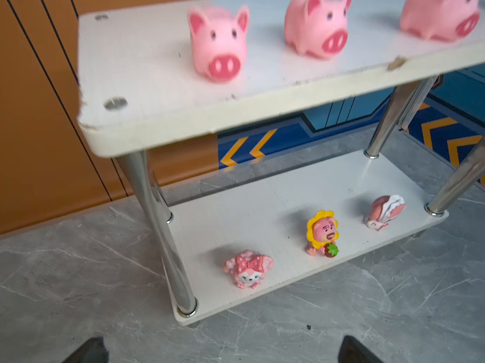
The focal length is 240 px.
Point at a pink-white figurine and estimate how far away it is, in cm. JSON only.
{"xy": [248, 269], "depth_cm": 31.8}
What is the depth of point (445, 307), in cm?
40.2
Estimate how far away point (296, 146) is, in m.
0.69
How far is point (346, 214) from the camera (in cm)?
43.9
